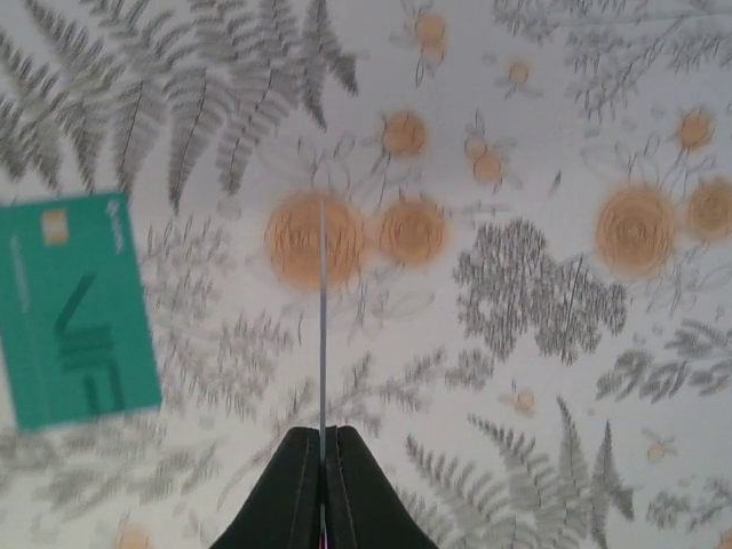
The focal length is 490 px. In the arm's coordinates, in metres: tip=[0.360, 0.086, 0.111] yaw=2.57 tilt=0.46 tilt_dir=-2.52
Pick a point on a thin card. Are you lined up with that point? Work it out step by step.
Thin card: pixel (321, 320)
Spot straight below the gripper: (286, 360)
Gap right in the picture ≈ 0.014 m
Gap up in the picture ≈ 0.016 m
Picture right, in the arm's axes = (cos(yaw), sin(yaw)) = (cos(2.57), sin(2.57)) = (-0.841, 0.541)
Picture up, in the arm's axes = (-sin(yaw), cos(yaw)) = (-0.541, -0.841)
Move = gap right × picture right + gap up × picture up = 0.014 × (-0.841, 0.541) + 0.016 × (-0.541, -0.841) = (-0.020, -0.006) m
New position = tip + move = (0.360, 0.086) + (-0.020, -0.006) = (0.340, 0.080) m
Distance to move = √((-0.020)² + (-0.006)²) = 0.021 m
Lined up (within 0.02 m)? 0.021 ≥ 0.02, so no
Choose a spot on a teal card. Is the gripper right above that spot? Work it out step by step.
Teal card: pixel (66, 309)
Spot straight below the gripper: (286, 360)
Gap right in the picture ≈ -0.083 m
Gap up in the picture ≈ 0.022 m
Picture right, in the arm's axes = (cos(yaw), sin(yaw)) = (cos(2.57), sin(2.57)) = (-0.841, 0.541)
Picture up, in the arm's axes = (-sin(yaw), cos(yaw)) = (-0.541, -0.841)
Move = gap right × picture right + gap up × picture up = -0.083 × (-0.841, 0.541) + 0.022 × (-0.541, -0.841) = (0.058, -0.063) m
New position = tip + move = (0.360, 0.086) + (0.058, -0.063) = (0.418, 0.023) m
Distance to move = √(0.058² + (-0.063)²) = 0.086 m
Lined up (within 0.02 m)? 0.086 ≥ 0.02, so no
